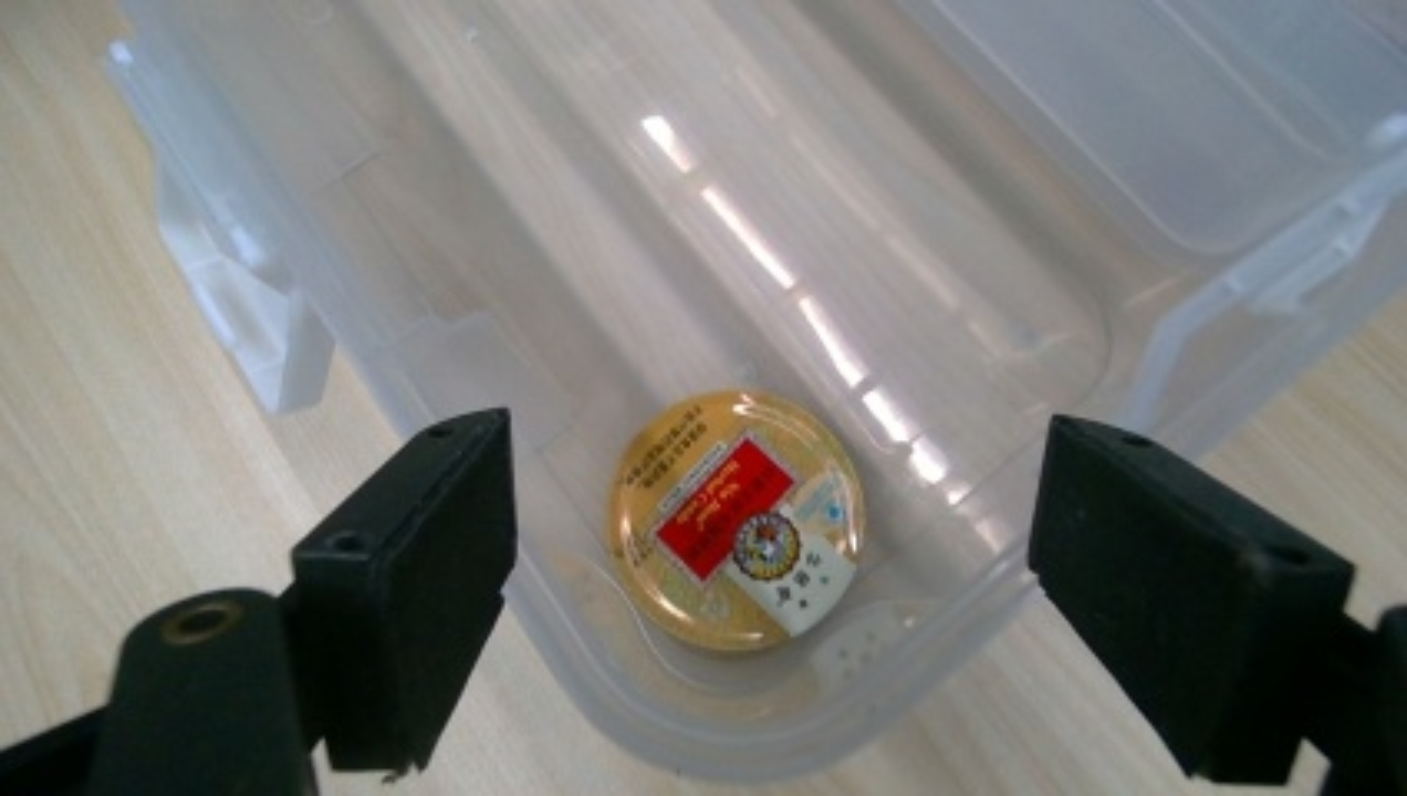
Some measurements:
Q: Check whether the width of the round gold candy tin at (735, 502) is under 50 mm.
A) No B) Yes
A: A) No
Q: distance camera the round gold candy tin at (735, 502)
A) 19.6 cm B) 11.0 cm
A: A) 19.6 cm
